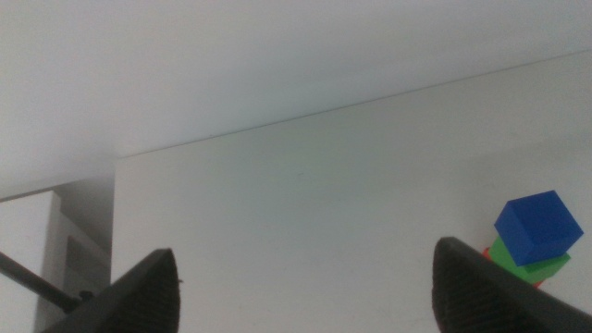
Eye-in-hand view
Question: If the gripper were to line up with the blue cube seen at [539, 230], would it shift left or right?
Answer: I'd say right.

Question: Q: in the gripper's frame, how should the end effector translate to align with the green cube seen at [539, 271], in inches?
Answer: Approximately 9.3 inches to the right and 7.1 inches down.

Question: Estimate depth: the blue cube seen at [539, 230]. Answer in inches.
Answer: Somewhere near 15.0 inches.

